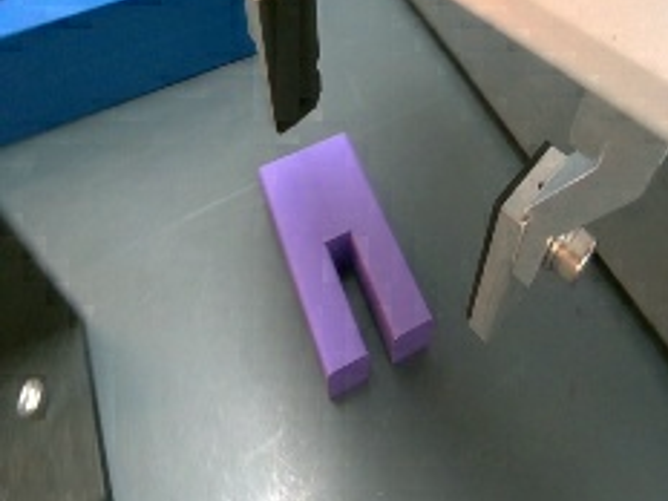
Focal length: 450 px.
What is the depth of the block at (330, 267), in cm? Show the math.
Real span ≈ 5.2 cm
Edge pixels: (294, 282), (396, 243)
Apparent span = √((396 − 294)² + (282 − 243)²) = 109 px
Depth = focal length × real span / apparent span = 450 × 5.2 / 109 = 21.5 cm
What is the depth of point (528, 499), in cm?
19.1
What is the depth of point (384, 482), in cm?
19.4
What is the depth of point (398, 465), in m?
0.20
